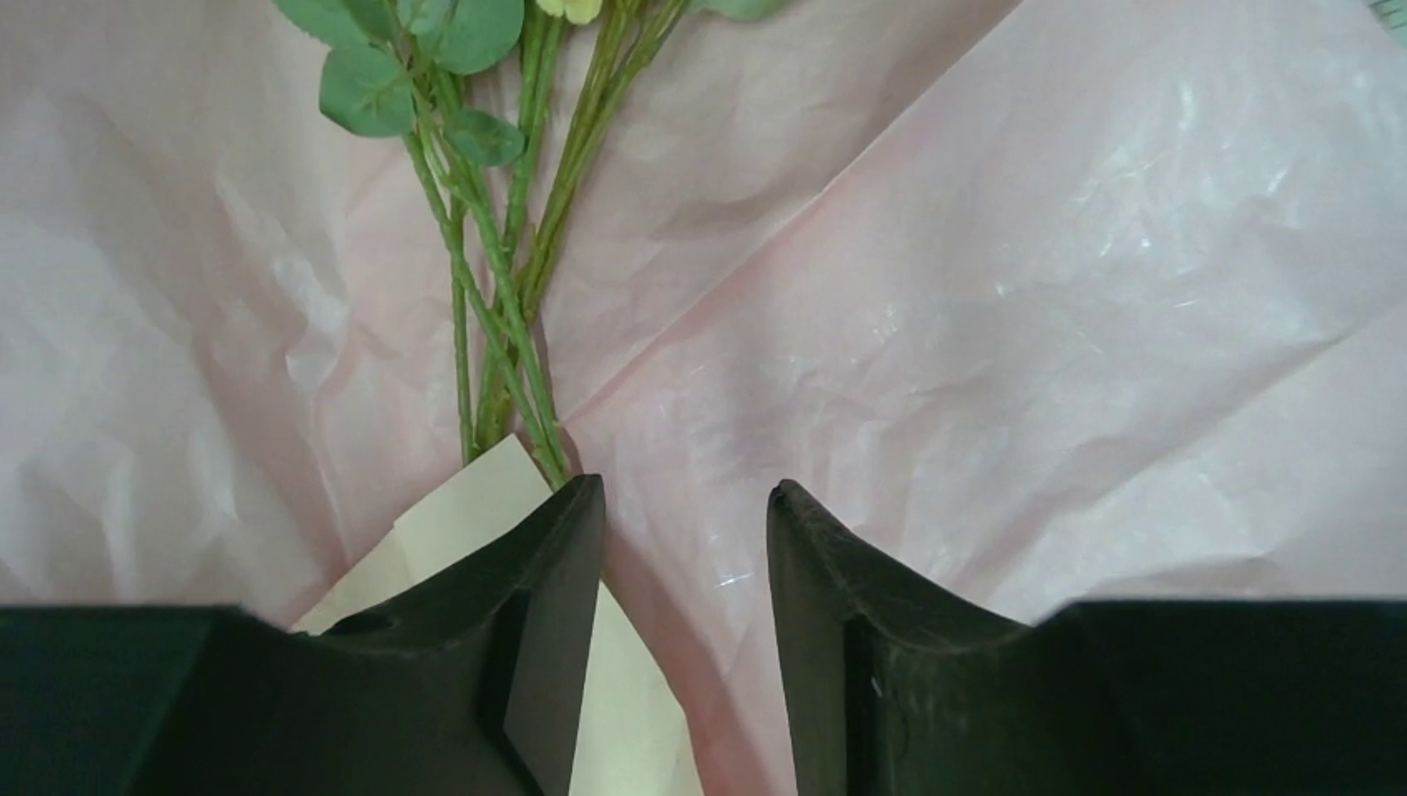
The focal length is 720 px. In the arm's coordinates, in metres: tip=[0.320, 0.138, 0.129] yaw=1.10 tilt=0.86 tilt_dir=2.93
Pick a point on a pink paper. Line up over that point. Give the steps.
Pink paper: pixel (984, 257)
Spot straight below the gripper: (777, 441)
Error right in the image ≈ 0.068 m
Error up in the image ≈ 0.062 m
Image right, in the arm's axes = (cos(yaw), sin(yaw)) = (cos(1.10), sin(1.10)) = (0.454, 0.891)
Image up, in the arm's axes = (-sin(yaw), cos(yaw)) = (-0.891, 0.454)
Move = error right * image right + error up * image up = 0.068 * (0.454, 0.891) + 0.062 * (-0.891, 0.454) = (-0.024, 0.089) m
Target = tip + move = (0.320, 0.138) + (-0.024, 0.089) = (0.296, 0.227) m
Distance to move = sqrt((-0.024)^2 + 0.089^2) = 0.092 m
Already lined up (within 0.02 m)? 0.092 >= 0.02, so no
